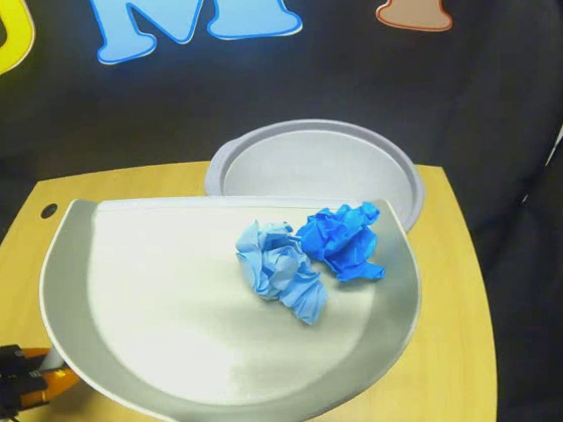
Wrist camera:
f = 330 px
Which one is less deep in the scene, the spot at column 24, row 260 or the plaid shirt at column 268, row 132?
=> not in frame
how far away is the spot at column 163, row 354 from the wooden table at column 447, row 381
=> 42.4cm
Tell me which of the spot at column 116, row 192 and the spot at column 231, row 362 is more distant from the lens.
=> the spot at column 116, row 192
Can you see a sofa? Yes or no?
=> no
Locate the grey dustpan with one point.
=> column 185, row 310
